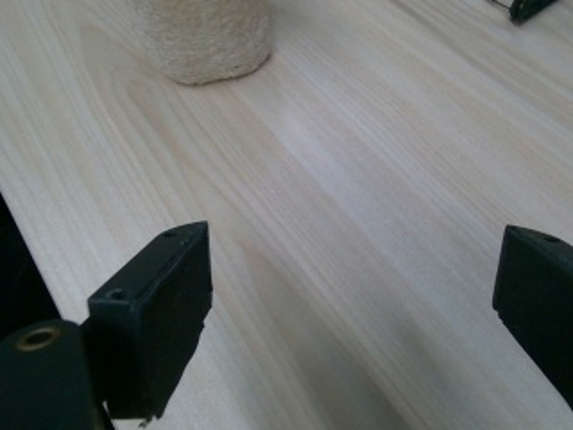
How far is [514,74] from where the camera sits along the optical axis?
0.572ft

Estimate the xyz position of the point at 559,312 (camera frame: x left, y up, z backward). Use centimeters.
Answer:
(-5.3, -1.9, -7.1)

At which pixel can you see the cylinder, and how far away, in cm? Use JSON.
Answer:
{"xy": [205, 42], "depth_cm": 16.8}

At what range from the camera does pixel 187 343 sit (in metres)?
0.083

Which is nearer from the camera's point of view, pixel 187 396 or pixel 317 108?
pixel 187 396

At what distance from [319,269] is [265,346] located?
0.109 feet

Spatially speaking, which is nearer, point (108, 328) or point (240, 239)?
point (108, 328)

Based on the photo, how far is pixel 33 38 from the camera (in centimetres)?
21.2

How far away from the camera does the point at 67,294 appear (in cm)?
15.1

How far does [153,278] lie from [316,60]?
151mm

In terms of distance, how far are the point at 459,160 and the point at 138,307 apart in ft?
0.459

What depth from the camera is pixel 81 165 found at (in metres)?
0.175

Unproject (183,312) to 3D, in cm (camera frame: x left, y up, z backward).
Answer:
(2.1, -2.0, -8.0)

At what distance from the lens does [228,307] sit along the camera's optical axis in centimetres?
14.3

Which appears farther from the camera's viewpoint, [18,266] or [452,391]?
[18,266]

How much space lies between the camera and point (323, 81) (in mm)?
183

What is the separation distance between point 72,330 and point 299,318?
0.283ft

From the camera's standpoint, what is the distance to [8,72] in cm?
20.3
